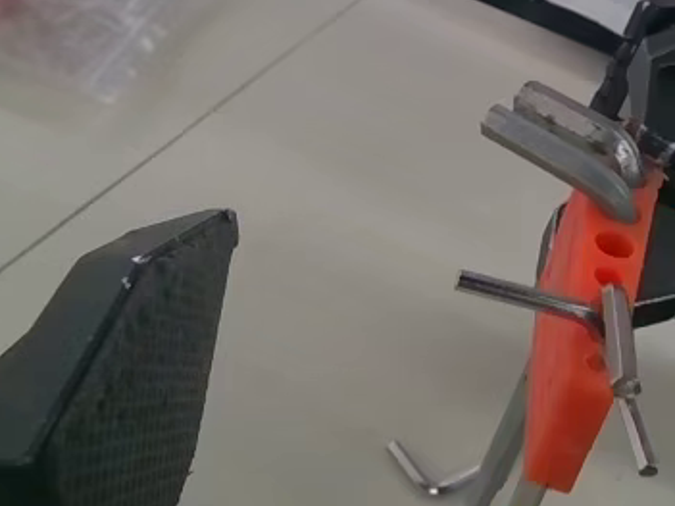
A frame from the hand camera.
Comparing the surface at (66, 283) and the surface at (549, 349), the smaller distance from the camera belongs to the surface at (66, 283).
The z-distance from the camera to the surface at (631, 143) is 10.8 cm.
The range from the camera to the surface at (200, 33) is 51.4 cm.
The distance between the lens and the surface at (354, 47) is 56.0 cm.
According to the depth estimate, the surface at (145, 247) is 8.2 cm from the camera.
